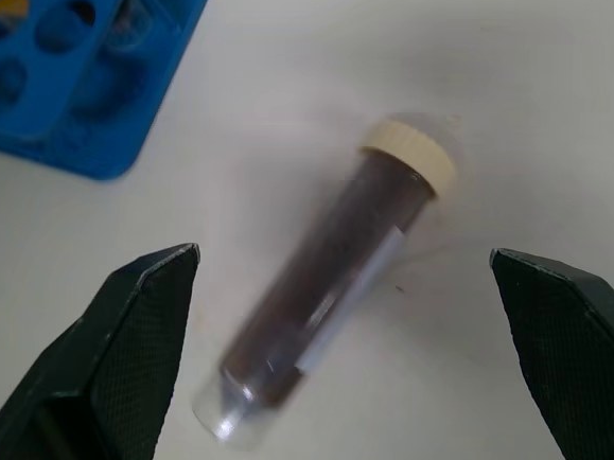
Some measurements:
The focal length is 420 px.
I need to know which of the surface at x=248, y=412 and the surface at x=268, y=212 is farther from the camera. the surface at x=268, y=212
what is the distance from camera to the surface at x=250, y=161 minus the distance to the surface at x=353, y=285 approximately 4.5 cm
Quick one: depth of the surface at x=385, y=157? approximately 13.9 cm
